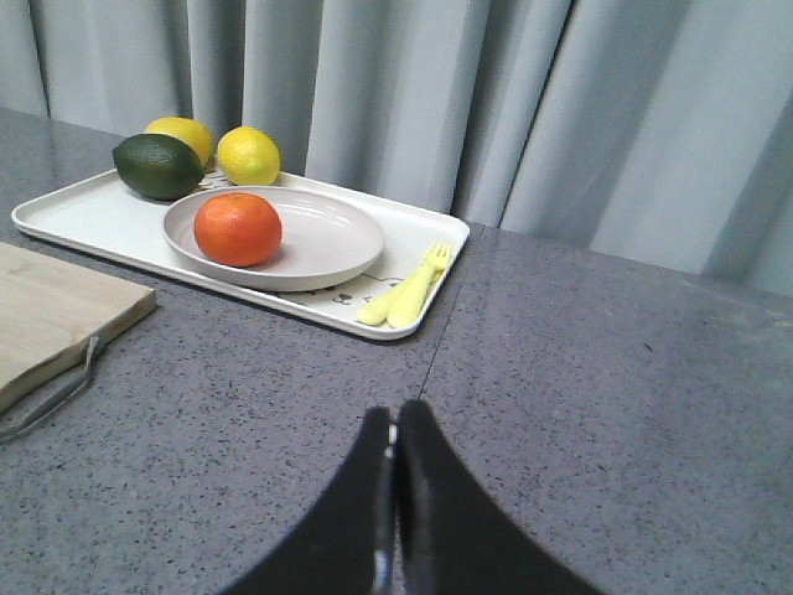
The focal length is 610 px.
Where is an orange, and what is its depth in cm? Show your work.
Position in the image: (238, 229)
Endpoints: (193, 228), (281, 228)
Apparent span = 281 - 193 = 88 px
True span ~ 7.1 cm
Distance = focal length * true span / apparent span = 610 * 7.1 / 88 = 49.2 cm
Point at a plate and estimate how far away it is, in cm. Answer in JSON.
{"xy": [335, 241], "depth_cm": 61.4}
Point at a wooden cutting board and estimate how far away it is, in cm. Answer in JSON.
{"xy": [56, 303], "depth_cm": 43.3}
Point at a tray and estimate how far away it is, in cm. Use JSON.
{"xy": [94, 216], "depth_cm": 58.6}
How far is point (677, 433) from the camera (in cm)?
42.7
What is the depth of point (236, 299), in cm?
50.0
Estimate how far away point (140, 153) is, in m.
0.60
